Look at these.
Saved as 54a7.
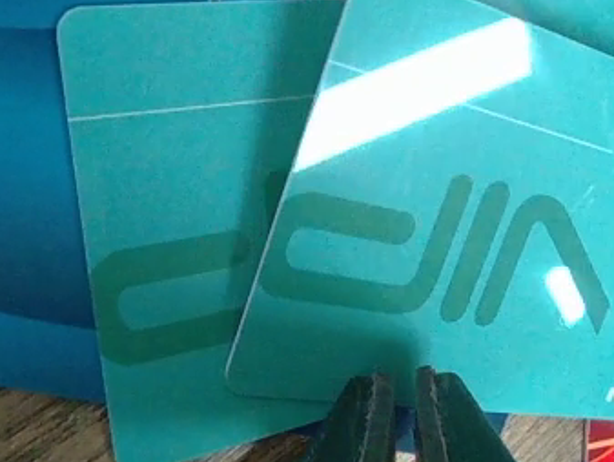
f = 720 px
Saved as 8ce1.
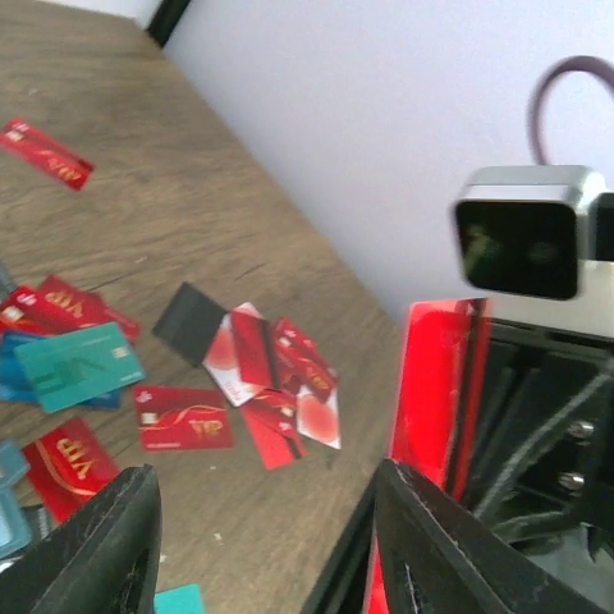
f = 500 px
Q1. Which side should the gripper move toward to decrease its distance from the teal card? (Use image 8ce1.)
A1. left

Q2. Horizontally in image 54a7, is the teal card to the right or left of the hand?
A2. right

